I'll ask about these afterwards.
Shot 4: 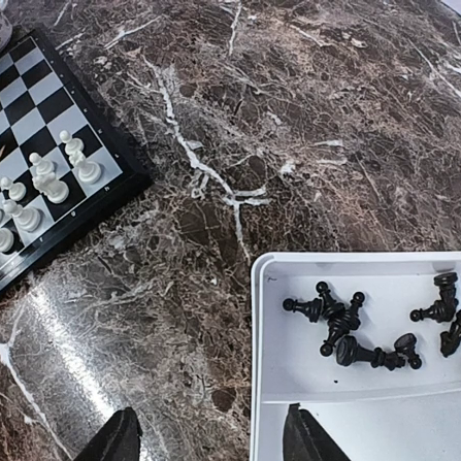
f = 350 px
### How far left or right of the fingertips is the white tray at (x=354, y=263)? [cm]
right: 8.2

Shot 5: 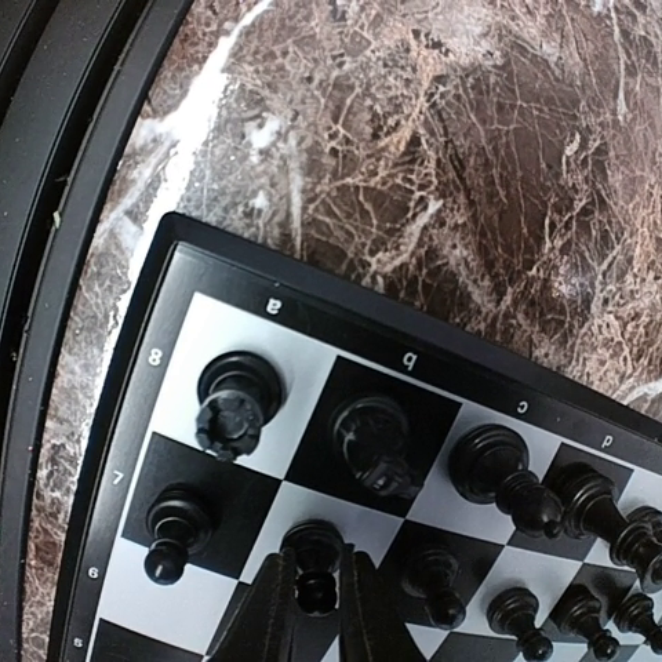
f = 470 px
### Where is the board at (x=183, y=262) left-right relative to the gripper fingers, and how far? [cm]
left: 2.8

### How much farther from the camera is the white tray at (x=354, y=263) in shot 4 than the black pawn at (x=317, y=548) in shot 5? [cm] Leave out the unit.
9.6

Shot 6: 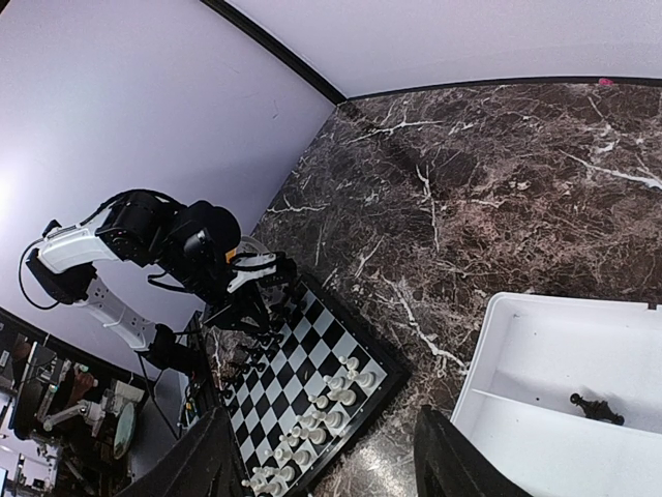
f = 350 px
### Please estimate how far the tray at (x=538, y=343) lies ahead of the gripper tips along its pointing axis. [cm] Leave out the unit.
13.4

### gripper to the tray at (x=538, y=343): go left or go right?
right

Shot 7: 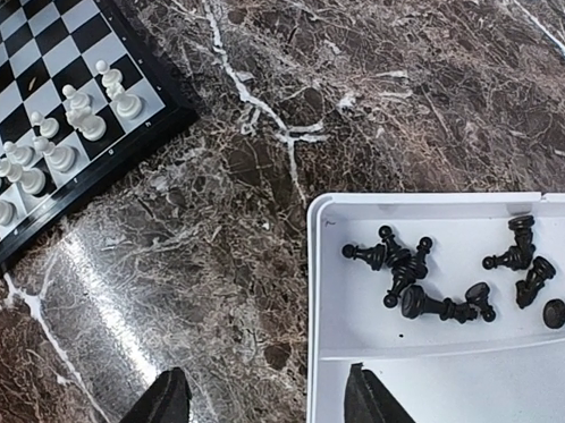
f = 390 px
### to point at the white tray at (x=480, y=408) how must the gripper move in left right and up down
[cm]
right: 12.9; down: 11.0

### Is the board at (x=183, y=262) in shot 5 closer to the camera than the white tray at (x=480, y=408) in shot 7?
yes

